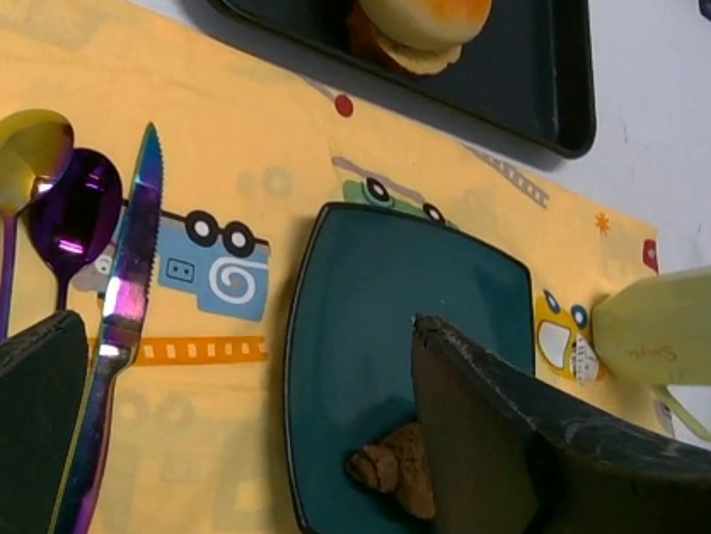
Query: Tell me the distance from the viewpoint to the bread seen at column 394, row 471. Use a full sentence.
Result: The distance from the camera to the bread seen at column 394, row 471 is 13.5 inches.
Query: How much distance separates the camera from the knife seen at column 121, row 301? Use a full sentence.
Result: Looking through the camera, the knife seen at column 121, row 301 is about 11.7 inches away.
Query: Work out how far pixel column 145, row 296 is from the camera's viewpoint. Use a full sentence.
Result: The depth of pixel column 145, row 296 is 12.0 inches.
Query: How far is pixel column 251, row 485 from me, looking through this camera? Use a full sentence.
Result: The distance between the lens and pixel column 251, row 485 is 12.7 inches.
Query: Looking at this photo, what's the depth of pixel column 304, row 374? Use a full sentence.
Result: From the viewpoint of this photo, pixel column 304, row 374 is 13.1 inches away.
